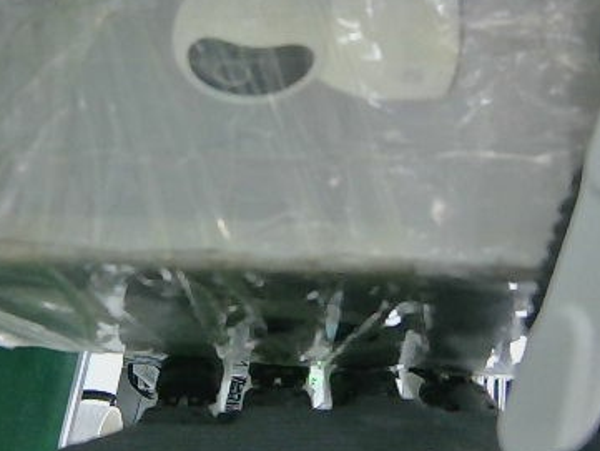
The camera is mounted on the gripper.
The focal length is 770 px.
[INFO] depth reading for the box @ <165, 127>: 11.6 centimeters
[INFO] the spot at pixel <557, 343> depth: 9.2 centimeters
[INFO] distance between the box @ <165, 127> and the spot at pixel <388, 153>: 3.4 centimeters
[INFO] Euclidean the spot at pixel <401, 360>–the spot at pixel <557, 343>: 8.1 centimeters
